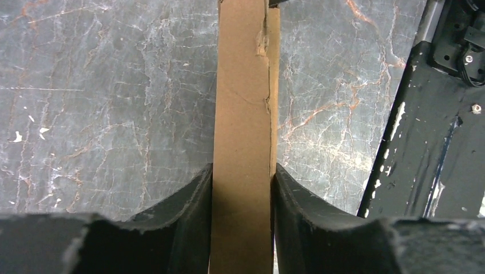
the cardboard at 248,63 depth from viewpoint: 0.114 m
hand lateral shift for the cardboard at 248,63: 0.003 m right
